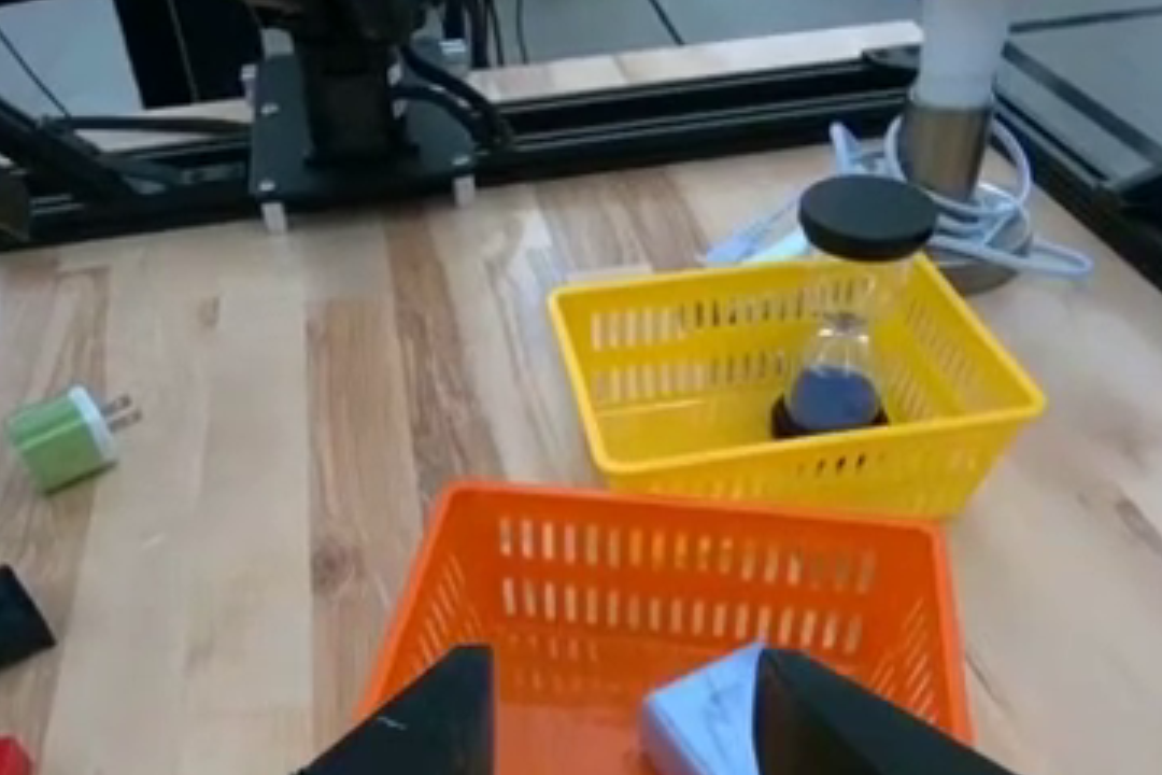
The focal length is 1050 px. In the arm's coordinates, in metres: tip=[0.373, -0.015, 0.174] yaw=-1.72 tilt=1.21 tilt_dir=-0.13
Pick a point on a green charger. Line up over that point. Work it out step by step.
Green charger: at (62, 427)
Spot straight below the gripper: below the image
Error right in the image ≈ -0.205 m
Error up in the image ≈ 0.269 m
Image right, in the arm's axes = (cos(yaw), sin(yaw)) = (cos(-1.72), sin(-1.72)) = (-0.149, -0.989)
Image up, in the arm's axes = (-sin(yaw), cos(yaw)) = (0.989, -0.149)
Move = error right × image right + error up × image up = -0.205 × (-0.149, -0.989) + 0.269 × (0.989, -0.149) = (0.297, 0.163) m
Target = tip + move = (0.373, -0.015) + (0.297, 0.163) = (0.670, 0.148) m
Length of the move = √(0.297² + 0.163²) = 0.339 m
Lined up already (within 0.02 m)? 0.339 ≥ 0.02, so no
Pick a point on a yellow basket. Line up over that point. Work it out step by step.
Yellow basket: at (679, 340)
Spot straight below the gripper: below the image
Error right in the image ≈ 0.044 m
Error up in the image ≈ 0.303 m
Image right, in the arm's axes = (cos(yaw), sin(yaw)) = (cos(-1.72), sin(-1.72)) = (-0.149, -0.989)
Image up, in the arm's axes = (-sin(yaw), cos(yaw)) = (0.989, -0.149)
Move = error right × image right + error up × image up = 0.044 × (-0.149, -0.989) + 0.303 × (0.989, -0.149) = (0.293, -0.089) m
Target = tip + move = (0.373, -0.015) + (0.293, -0.089) = (0.666, -0.104) m
Length of the move = √(0.293² + (-0.089)²) = 0.306 m
Lined up already (within 0.02 m)? 0.306 ≥ 0.02, so no
